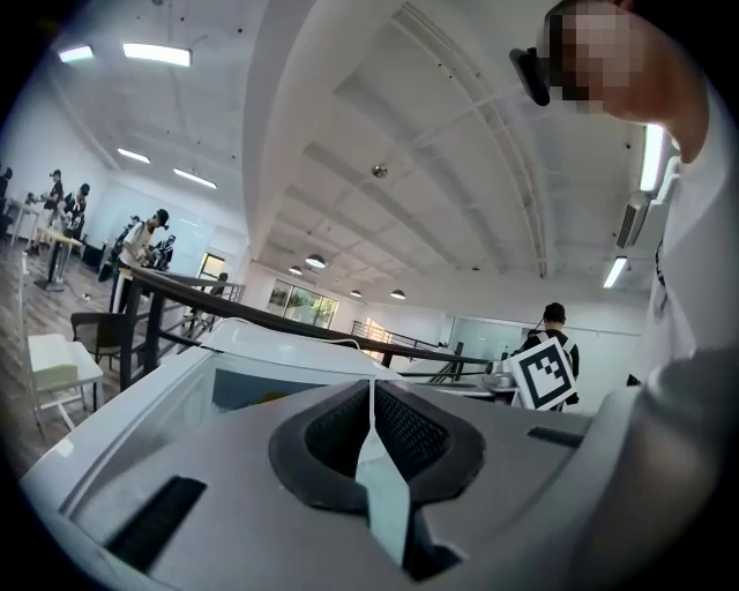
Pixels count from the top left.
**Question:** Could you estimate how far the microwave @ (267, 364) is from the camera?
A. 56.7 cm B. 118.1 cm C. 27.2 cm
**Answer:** C

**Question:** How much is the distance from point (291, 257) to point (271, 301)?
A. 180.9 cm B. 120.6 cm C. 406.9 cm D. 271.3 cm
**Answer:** A

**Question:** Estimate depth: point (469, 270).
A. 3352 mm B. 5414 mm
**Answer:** B

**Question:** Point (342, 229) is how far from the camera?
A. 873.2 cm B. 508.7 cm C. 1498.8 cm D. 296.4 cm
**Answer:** B

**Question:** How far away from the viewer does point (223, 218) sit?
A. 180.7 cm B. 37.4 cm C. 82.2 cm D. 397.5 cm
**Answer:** D

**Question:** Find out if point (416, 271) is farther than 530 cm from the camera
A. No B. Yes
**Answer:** B

